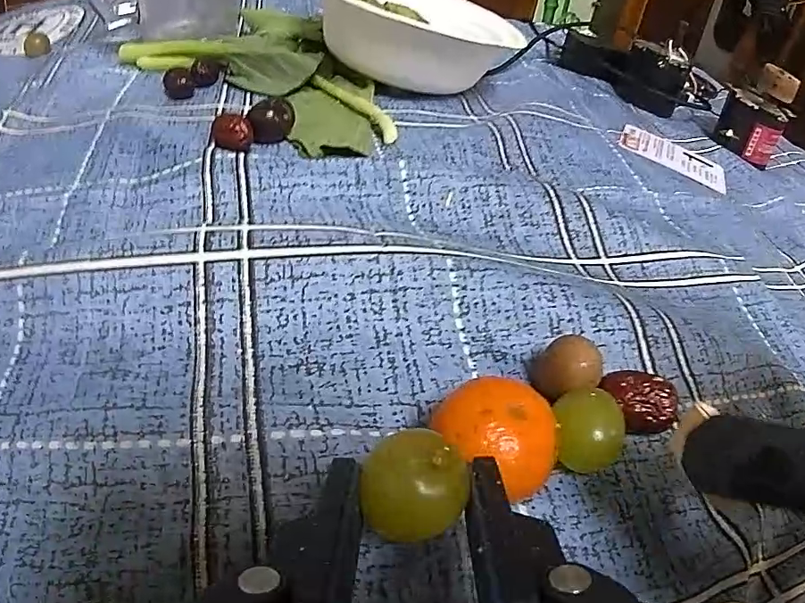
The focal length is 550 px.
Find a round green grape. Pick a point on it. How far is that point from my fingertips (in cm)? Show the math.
Where the fingertips would meet: pixel (413, 473), depth ≈ 13.1 cm
Round green grape: pixel (414, 484), depth ≈ 11.4 cm
Ahead = object depth - fingertip depth = 11.4 - 13.1 = -1.7 cm
Right of the fingertips ≈ 0.0 cm
Down from the fingertips ≈ -0.2 cm
Total distance = √(ahead² + right² + down²) = √((-1.7)² + 0.0² + (-0.2)²) = 1.7 cm
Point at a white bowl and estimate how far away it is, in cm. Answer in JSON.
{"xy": [439, 57], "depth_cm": 29.9}
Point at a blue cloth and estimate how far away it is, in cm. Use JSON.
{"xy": [201, 323], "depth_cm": 17.3}
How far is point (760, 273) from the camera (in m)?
0.265
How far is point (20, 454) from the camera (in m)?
0.126
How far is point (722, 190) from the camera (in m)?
0.334
